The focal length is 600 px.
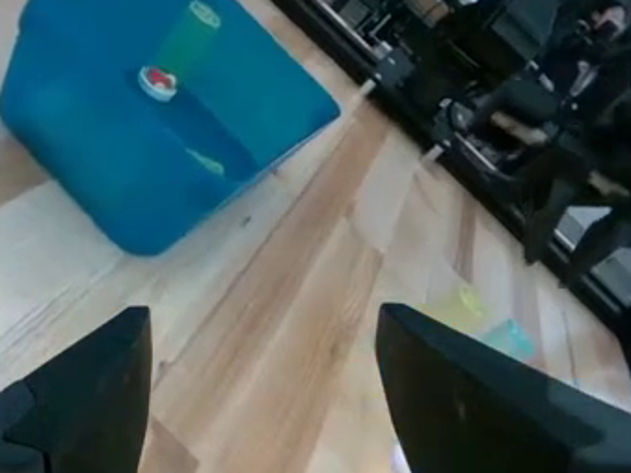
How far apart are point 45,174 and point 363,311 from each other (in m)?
0.216

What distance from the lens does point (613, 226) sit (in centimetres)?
42.9

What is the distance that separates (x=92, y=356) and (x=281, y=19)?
0.670 meters

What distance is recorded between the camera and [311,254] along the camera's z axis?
1.292 ft

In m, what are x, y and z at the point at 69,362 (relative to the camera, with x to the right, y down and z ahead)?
(-0.033, 0.017, 0.077)

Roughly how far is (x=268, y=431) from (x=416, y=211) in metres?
0.348

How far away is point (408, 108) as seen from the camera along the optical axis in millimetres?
718

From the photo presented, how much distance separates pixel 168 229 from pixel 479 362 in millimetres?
203

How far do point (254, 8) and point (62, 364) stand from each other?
0.634m

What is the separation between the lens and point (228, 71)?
409 millimetres

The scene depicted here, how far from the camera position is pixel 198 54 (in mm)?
378

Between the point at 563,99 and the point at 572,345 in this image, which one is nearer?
the point at 563,99

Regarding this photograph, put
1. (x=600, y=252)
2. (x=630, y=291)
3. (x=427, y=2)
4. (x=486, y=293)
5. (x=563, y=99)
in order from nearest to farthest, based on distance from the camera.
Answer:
(x=600, y=252)
(x=563, y=99)
(x=486, y=293)
(x=630, y=291)
(x=427, y=2)

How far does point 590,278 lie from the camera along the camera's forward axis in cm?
78.8

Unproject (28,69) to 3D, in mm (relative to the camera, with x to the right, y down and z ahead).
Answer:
(-127, -75, 251)

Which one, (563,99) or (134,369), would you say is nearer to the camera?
(134,369)

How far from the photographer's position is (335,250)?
0.420 m

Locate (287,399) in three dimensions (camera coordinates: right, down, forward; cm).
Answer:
(-1.4, 7.8, 29.1)

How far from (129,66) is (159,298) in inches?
6.95

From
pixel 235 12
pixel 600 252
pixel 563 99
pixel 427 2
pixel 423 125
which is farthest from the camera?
pixel 427 2

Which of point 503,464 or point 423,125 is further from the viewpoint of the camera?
point 423,125

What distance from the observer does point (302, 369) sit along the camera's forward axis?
0.314 metres

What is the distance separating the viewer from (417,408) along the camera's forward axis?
0.302 feet
